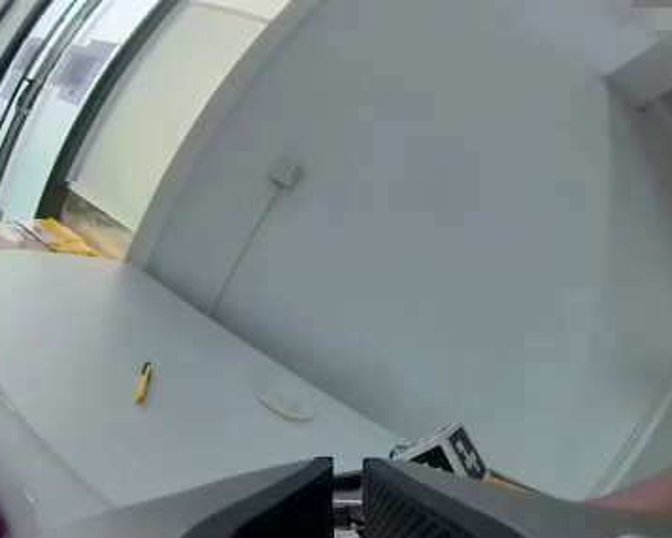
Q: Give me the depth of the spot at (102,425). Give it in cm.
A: approx. 26.7 cm
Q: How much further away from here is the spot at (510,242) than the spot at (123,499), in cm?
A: approx. 66.8 cm
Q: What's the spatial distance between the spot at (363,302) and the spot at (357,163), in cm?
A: approx. 43.3 cm
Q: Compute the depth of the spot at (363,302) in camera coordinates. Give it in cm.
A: approx. 86.8 cm
